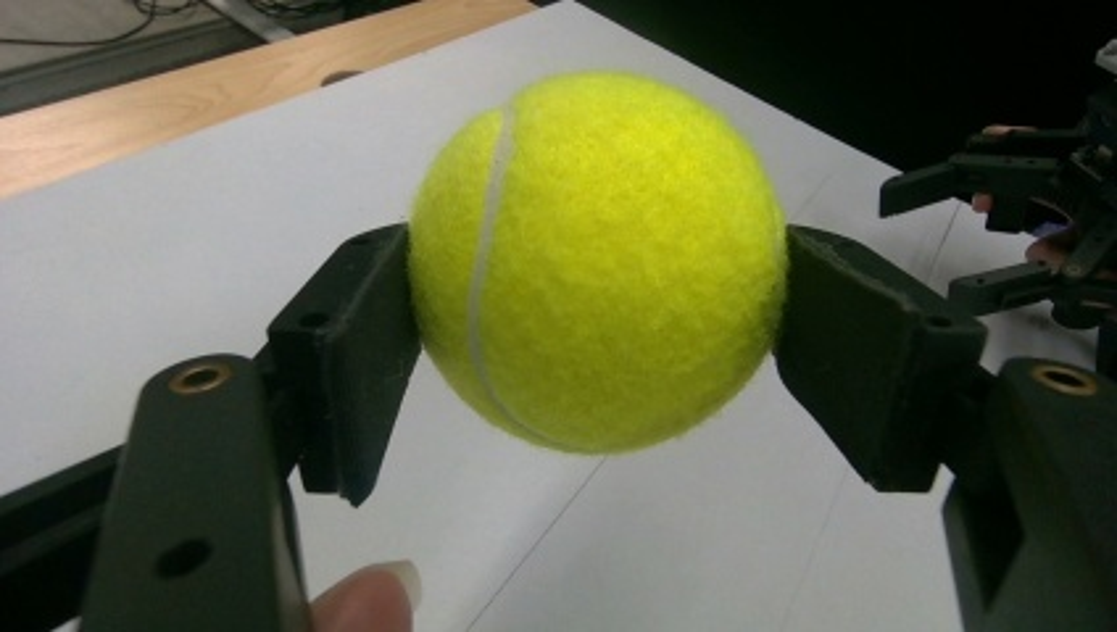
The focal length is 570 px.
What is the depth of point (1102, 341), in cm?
36.1
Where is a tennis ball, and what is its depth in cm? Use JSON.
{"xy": [599, 256], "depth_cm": 8.3}
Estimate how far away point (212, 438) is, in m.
0.06
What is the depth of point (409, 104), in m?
0.39
